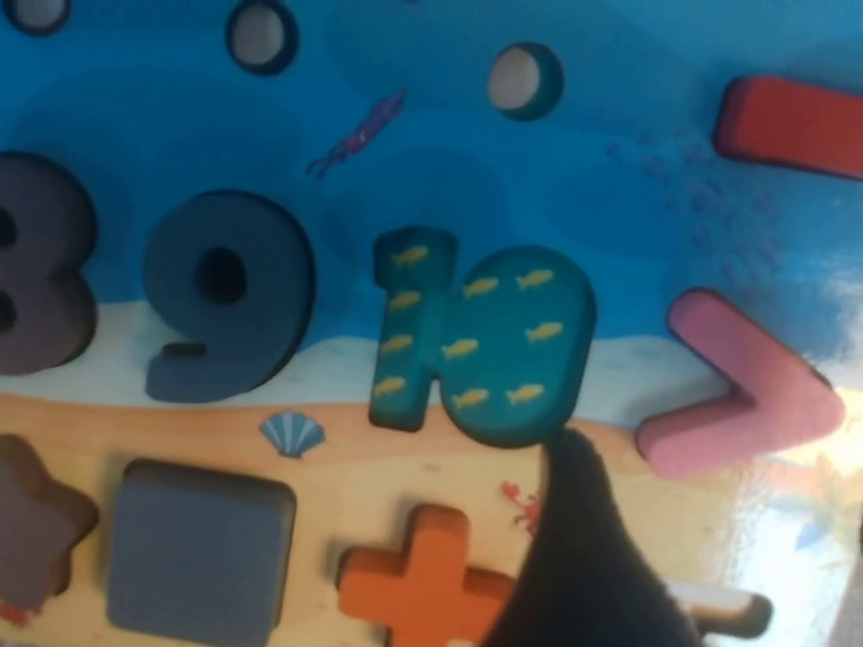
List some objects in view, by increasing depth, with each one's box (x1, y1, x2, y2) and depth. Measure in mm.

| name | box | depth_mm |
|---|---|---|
| red rectangular block | [715, 75, 863, 179] | 134 |
| blue wooden number nine | [144, 191, 316, 403] | 150 |
| blue wooden number nine | [369, 226, 596, 448] | 153 |
| wooden puzzle board | [0, 395, 863, 647] | 159 |
| orange plus sign | [338, 505, 514, 647] | 159 |
| blue square block | [108, 460, 295, 647] | 161 |
| brown star block | [0, 435, 98, 623] | 161 |

